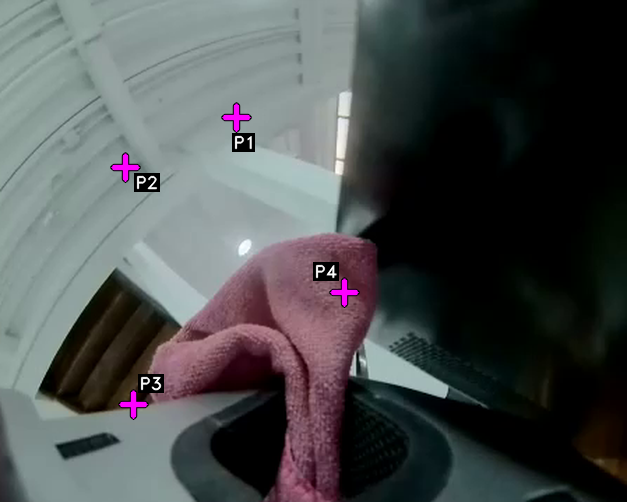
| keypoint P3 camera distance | 131 cm |
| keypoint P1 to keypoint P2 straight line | 105 cm |
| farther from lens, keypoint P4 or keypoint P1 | keypoint P1 |
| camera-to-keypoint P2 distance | 122 cm |
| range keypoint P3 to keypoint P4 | 256 cm |
